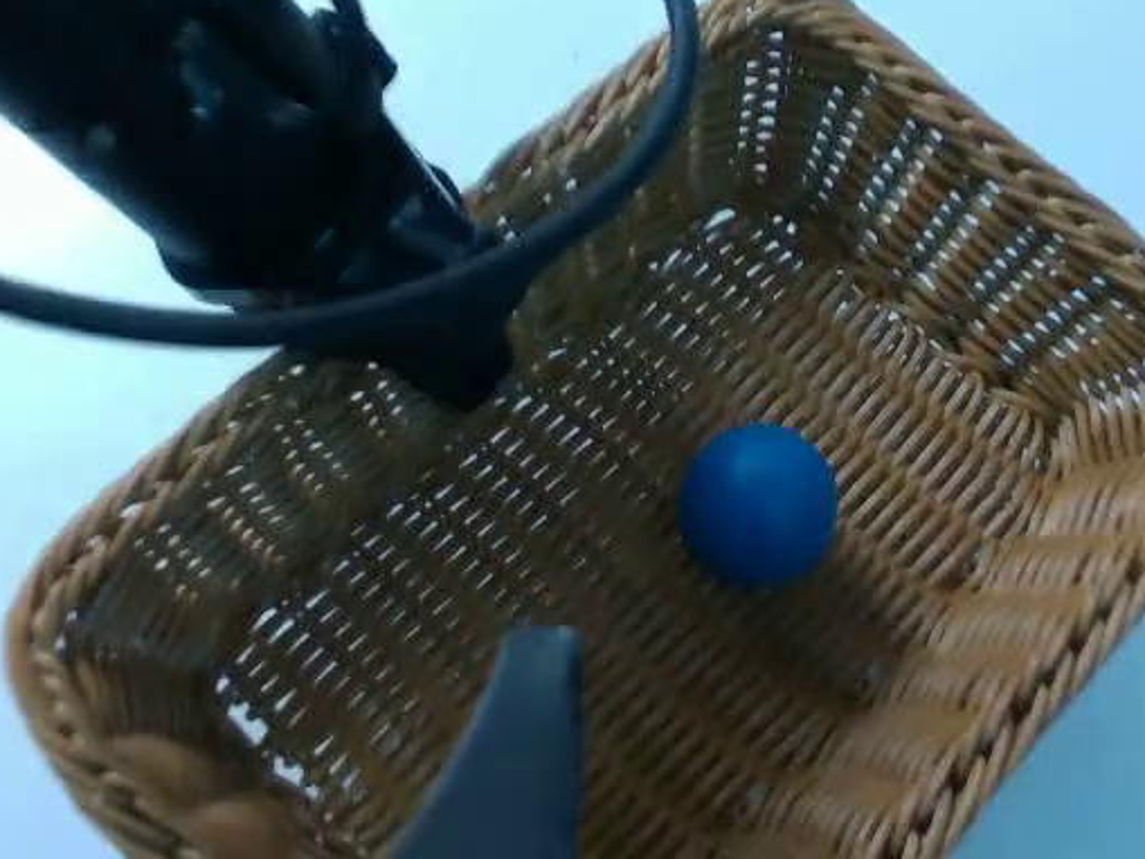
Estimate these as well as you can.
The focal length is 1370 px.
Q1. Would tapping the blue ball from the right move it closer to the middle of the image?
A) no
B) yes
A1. B) yes

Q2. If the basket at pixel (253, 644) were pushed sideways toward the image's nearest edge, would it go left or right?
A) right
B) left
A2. B) left

